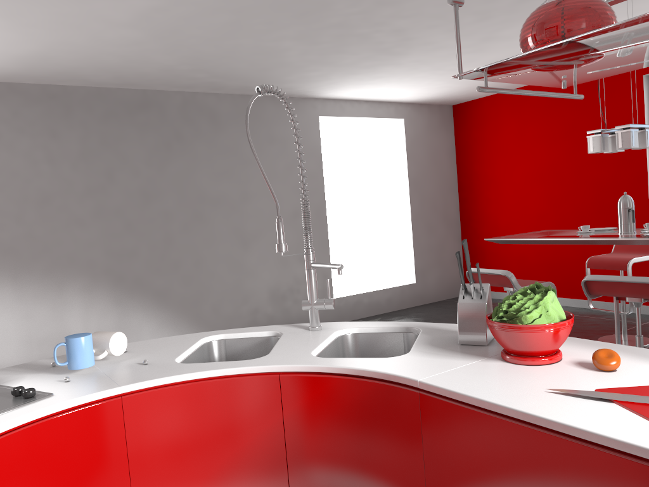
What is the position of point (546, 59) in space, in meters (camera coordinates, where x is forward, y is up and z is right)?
(1.25, 0.41, 0.49)

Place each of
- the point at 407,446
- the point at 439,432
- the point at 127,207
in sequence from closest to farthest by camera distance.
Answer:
the point at 439,432 < the point at 407,446 < the point at 127,207

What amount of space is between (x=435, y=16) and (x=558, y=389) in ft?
10.6

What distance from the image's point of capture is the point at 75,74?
460 centimetres

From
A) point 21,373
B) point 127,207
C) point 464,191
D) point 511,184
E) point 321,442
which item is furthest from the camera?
point 464,191

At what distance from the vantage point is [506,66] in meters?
1.29

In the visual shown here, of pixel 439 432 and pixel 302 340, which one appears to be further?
pixel 302 340

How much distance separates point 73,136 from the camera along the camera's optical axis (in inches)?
195

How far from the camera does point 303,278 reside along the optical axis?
630 centimetres

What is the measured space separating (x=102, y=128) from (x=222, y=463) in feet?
13.6

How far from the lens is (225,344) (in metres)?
2.20

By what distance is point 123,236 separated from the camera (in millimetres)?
5193

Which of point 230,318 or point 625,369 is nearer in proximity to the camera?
point 625,369

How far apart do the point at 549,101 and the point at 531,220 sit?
1.40m

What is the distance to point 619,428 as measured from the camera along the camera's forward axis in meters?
1.05

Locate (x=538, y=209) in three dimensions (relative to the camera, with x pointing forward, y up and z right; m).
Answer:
(6.68, 0.40, 2.54)

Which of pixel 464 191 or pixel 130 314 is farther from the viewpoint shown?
pixel 464 191

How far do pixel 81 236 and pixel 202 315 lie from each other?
4.51 ft

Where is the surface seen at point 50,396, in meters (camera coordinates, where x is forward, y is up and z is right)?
(1.55, -0.42, -0.75)

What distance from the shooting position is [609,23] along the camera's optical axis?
1.23m

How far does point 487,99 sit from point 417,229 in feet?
6.10

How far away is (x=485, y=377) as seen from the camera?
1.41 m

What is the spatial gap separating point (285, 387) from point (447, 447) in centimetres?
52
